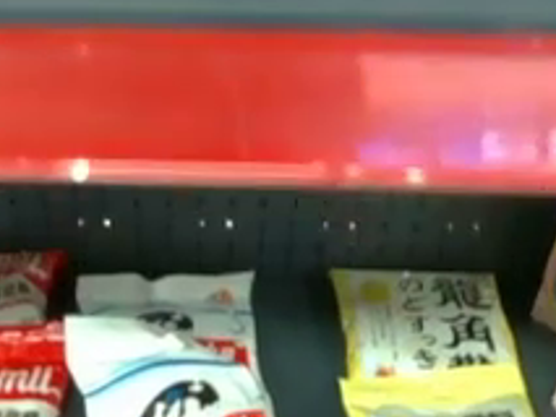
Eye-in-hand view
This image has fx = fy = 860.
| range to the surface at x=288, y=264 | 714 mm |
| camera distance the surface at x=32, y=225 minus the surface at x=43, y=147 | 447 mm |
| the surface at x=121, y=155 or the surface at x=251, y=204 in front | The surface at x=121, y=155 |
